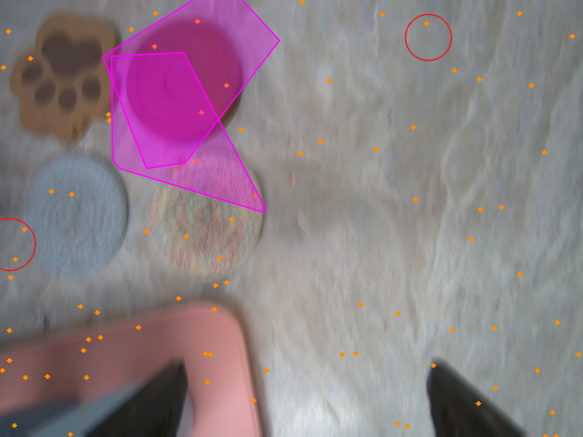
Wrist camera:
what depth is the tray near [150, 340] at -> approximately 22 cm
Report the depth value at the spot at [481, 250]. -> approximately 19 cm
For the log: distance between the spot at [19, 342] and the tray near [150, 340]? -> approximately 14 cm
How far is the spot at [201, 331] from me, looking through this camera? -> approximately 21 cm
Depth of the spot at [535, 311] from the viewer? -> approximately 18 cm
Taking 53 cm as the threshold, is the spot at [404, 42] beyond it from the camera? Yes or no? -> no
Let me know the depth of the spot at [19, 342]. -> approximately 24 cm
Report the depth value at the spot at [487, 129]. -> approximately 21 cm
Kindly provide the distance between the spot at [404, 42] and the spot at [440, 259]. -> approximately 18 cm
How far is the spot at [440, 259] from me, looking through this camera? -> approximately 20 cm
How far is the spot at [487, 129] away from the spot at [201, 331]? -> approximately 29 cm
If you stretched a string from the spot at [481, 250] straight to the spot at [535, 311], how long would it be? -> approximately 6 cm
